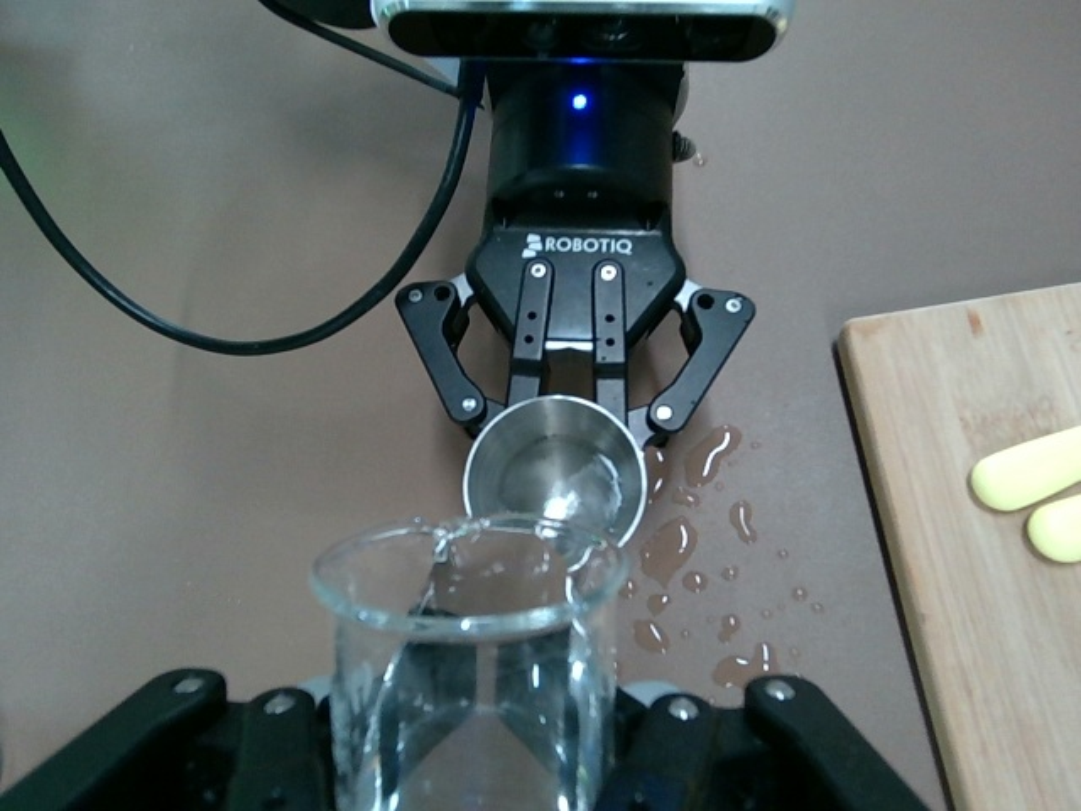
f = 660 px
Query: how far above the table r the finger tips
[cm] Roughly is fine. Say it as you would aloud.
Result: Thirteen centimetres
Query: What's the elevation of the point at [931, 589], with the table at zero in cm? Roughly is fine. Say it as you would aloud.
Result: Two centimetres
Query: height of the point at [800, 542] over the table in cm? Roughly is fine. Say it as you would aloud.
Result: Zero centimetres
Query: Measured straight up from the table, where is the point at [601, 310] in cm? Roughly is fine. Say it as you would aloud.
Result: Eleven centimetres
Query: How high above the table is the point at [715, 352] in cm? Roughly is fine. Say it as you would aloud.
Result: Nine centimetres
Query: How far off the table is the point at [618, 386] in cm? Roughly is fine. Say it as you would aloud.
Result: Ten centimetres
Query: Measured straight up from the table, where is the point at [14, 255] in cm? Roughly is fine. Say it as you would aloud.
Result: Zero centimetres
